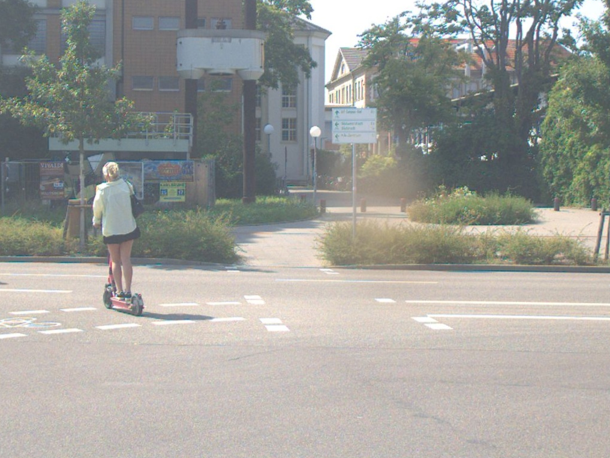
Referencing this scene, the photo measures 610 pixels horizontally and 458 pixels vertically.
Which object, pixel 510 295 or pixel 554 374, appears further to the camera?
pixel 510 295

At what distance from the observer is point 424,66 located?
5779 centimetres

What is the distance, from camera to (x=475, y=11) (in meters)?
54.7

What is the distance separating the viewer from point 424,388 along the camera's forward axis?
25.4 ft

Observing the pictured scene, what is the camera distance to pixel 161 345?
390 inches

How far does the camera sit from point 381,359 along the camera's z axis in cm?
914

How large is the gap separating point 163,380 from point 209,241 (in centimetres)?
1381

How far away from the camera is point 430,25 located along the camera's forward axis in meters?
60.3

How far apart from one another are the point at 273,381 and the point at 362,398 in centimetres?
99

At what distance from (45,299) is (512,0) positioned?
142 ft

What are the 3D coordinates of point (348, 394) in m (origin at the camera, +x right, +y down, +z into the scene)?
(0.32, 1.19, 7.42)

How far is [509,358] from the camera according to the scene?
9367mm

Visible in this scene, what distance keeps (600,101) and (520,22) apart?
3266 centimetres

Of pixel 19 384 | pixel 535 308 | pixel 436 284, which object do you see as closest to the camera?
pixel 19 384

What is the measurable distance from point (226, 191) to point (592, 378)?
1376 inches

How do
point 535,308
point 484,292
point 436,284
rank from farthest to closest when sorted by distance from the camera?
point 436,284 → point 484,292 → point 535,308

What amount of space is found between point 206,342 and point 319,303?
13.4ft

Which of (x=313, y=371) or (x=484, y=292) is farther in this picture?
(x=484, y=292)

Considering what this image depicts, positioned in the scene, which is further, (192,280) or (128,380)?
(192,280)

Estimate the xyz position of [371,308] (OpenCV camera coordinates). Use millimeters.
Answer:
(913, 1045, 13500)

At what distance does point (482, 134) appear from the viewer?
52.7 m

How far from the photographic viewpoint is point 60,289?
1574 centimetres

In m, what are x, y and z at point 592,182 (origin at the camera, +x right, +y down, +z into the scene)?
(12.18, -1.90, 41.58)
